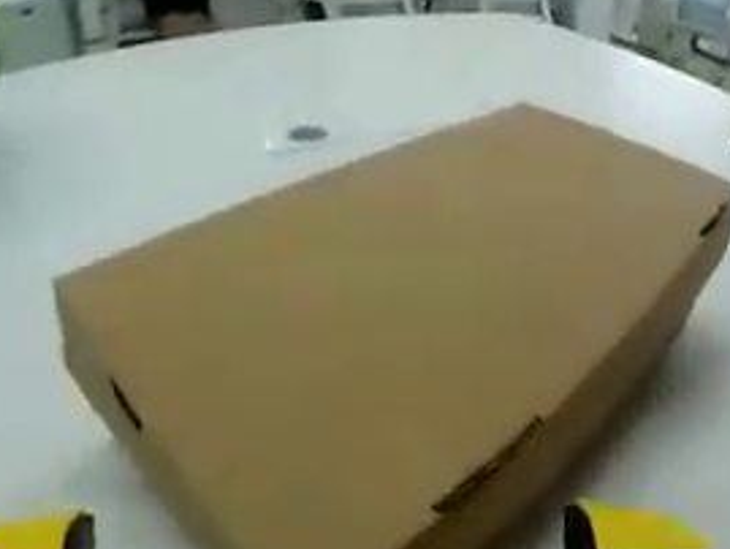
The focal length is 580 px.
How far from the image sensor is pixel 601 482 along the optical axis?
0.226m

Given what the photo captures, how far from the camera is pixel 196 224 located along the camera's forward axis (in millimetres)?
218

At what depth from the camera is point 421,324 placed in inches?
6.88

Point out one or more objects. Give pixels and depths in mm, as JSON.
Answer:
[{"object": "small round disc", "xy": [310, 134], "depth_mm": 541}, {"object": "brown cardboard shoe box", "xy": [405, 335], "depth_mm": 170}]

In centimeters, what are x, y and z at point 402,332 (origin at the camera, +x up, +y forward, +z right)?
(-1.7, 17.1, 1.1)

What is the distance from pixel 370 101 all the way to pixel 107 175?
0.302 metres

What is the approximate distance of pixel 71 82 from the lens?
756 mm

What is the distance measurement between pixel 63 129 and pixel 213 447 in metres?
0.585

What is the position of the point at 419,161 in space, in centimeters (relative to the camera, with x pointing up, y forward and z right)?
(5.3, 26.7, 2.6)

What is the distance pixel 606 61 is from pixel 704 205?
2.367 ft

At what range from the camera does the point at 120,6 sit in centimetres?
260.7

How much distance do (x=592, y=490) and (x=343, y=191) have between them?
0.169 m

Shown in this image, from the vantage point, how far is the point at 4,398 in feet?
0.839

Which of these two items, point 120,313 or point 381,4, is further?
point 381,4

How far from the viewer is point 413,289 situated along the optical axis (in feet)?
0.618

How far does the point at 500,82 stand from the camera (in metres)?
0.705

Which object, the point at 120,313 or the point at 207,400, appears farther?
the point at 120,313

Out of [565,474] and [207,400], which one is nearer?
[207,400]
